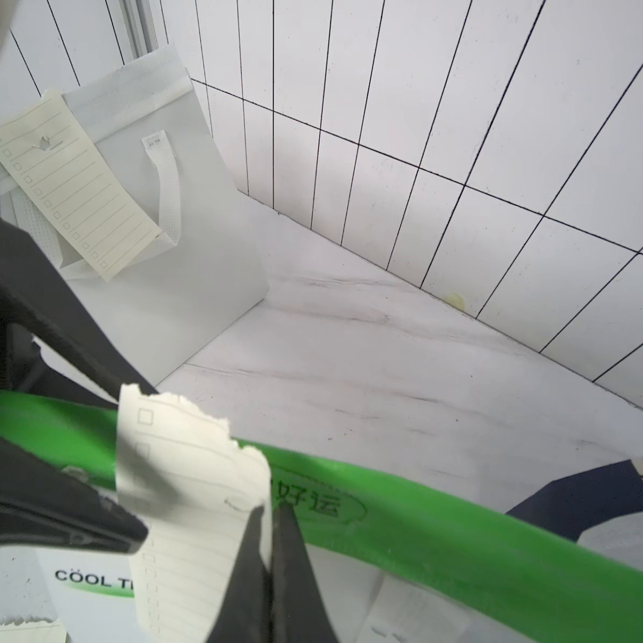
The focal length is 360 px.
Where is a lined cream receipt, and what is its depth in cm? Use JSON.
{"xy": [43, 146], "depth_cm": 28.5}
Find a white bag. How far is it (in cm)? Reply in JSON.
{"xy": [174, 298], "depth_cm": 38.2}
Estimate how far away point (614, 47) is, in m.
0.258
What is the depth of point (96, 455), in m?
0.115
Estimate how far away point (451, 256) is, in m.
0.439
